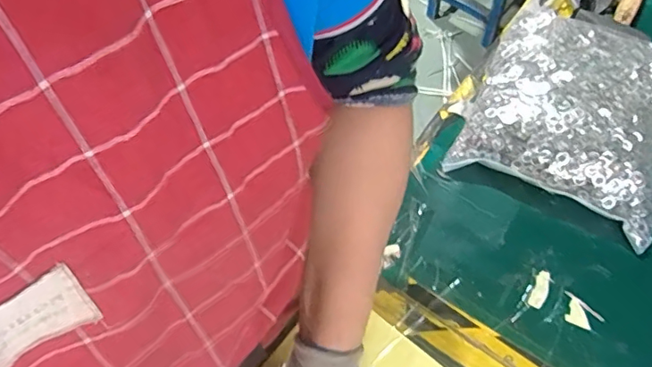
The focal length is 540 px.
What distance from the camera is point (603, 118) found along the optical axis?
57.0 centimetres

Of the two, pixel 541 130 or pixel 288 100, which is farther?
pixel 541 130

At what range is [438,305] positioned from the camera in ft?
1.82

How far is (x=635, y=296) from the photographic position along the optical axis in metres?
0.54

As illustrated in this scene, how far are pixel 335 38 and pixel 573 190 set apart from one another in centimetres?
38.0

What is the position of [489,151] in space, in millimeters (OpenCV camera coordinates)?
(183, -36, 592)

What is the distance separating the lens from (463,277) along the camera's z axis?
56.7cm

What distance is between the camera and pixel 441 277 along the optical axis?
0.57m

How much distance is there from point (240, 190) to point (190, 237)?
3.0cm

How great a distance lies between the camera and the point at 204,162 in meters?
0.24

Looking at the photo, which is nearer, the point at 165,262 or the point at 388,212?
the point at 165,262

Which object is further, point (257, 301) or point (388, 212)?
point (388, 212)

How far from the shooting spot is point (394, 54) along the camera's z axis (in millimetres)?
360

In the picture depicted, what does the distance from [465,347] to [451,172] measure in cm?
19.8

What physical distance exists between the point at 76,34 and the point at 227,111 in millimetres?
70

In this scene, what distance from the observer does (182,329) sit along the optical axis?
0.933 feet

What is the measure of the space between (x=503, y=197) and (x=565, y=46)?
0.20 meters

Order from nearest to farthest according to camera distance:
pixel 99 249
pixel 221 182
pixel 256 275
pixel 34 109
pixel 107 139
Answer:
1. pixel 34 109
2. pixel 107 139
3. pixel 99 249
4. pixel 221 182
5. pixel 256 275

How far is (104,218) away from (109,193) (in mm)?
11

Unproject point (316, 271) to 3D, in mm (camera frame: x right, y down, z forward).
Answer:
(-6, 63, 390)

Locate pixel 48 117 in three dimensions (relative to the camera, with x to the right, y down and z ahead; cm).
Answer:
(-8.6, -2.1, 17.9)

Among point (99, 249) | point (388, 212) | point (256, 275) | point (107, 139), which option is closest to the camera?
point (107, 139)

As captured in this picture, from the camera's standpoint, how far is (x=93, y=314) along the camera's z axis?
237mm
